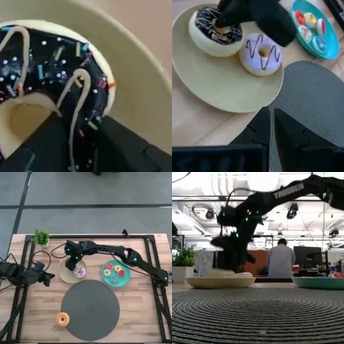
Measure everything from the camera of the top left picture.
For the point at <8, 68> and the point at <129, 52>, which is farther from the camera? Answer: the point at <129, 52>
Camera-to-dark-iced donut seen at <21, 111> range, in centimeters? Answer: 10.3 centimetres
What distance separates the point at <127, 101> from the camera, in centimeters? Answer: 13.9 centimetres
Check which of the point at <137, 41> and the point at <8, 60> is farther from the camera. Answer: the point at <137, 41>
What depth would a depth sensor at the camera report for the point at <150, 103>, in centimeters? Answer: 13.4 centimetres
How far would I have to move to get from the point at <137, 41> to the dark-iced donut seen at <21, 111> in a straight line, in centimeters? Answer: 6.2 centimetres
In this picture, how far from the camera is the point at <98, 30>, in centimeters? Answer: 13.0 centimetres
